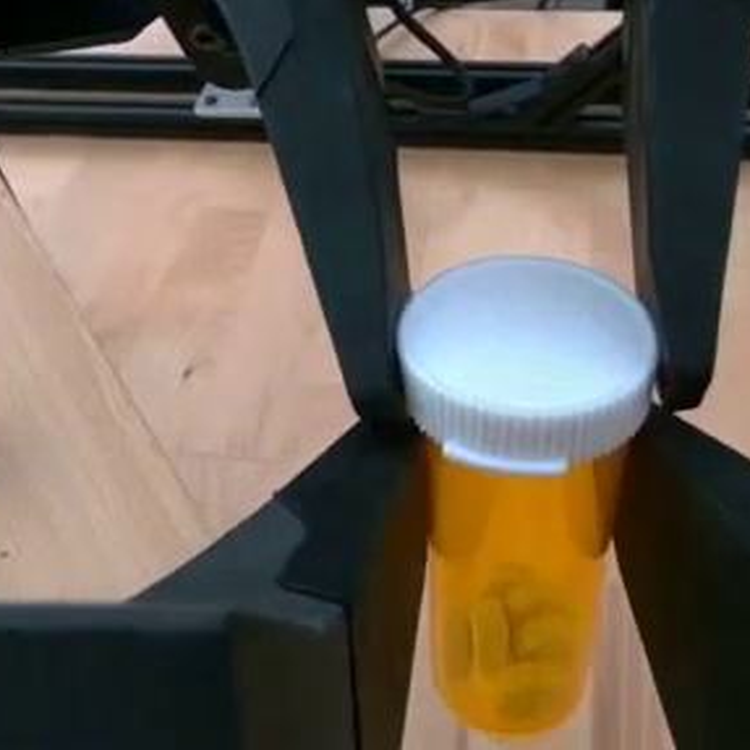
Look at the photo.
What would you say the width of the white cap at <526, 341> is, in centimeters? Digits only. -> 2.6
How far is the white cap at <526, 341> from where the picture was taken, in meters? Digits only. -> 0.088
